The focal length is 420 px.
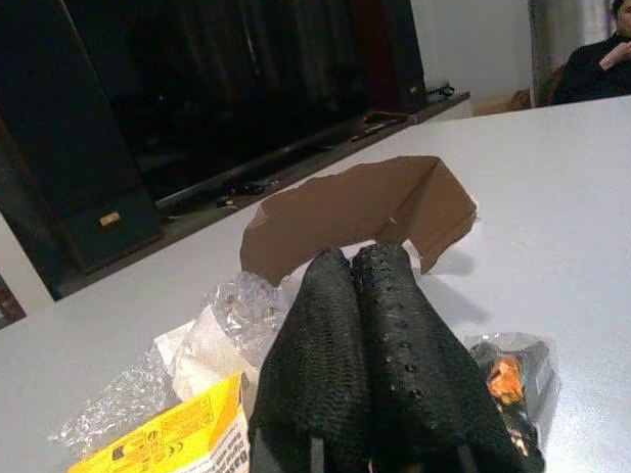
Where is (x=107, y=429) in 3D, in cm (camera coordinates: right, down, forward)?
(-10.5, 9.8, 21.0)

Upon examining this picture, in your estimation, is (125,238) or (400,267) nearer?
(400,267)

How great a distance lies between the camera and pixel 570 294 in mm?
277

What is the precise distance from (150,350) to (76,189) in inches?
32.34

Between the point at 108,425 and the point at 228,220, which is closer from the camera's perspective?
the point at 108,425

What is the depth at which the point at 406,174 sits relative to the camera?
0.311m

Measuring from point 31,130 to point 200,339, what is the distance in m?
0.862

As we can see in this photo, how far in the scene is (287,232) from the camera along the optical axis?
28.8 cm

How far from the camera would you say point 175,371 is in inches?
8.98

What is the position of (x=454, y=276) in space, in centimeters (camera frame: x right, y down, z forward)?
(11.1, 3.2, 33.1)

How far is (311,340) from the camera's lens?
0.065 m

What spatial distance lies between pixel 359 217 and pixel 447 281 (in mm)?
86

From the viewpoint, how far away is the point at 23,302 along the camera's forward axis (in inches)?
32.83

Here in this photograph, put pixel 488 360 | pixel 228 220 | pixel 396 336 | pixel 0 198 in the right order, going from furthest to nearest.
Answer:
pixel 0 198 > pixel 228 220 > pixel 488 360 > pixel 396 336

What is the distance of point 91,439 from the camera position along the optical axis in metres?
0.208

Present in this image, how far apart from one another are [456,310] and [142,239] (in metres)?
0.879

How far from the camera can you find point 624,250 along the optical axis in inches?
12.03
